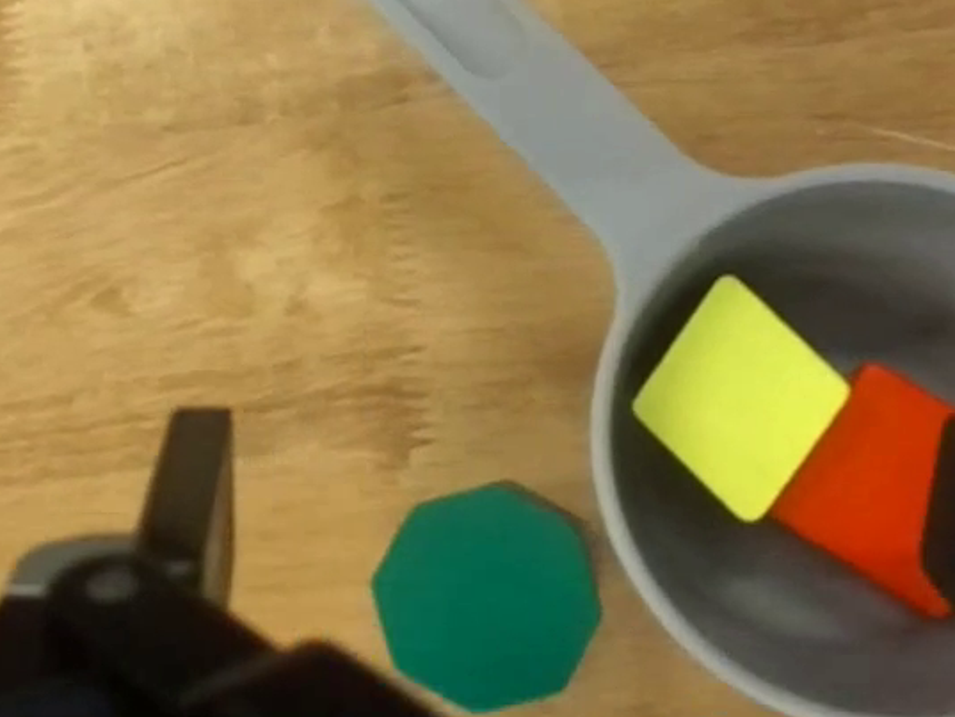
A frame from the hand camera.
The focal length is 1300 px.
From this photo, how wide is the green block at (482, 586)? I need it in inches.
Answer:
The green block at (482, 586): about 1.5 inches.
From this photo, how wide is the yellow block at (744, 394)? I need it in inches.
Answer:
The yellow block at (744, 394): about 1.1 inches.
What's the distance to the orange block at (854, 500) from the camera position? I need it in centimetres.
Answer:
That's 22.0 centimetres.
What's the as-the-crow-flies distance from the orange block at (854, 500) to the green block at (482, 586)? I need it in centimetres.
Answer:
Looks like 6.4 centimetres.
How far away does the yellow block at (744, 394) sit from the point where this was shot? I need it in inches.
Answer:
Somewhere near 8.6 inches.
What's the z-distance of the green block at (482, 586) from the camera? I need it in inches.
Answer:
8.8 inches.
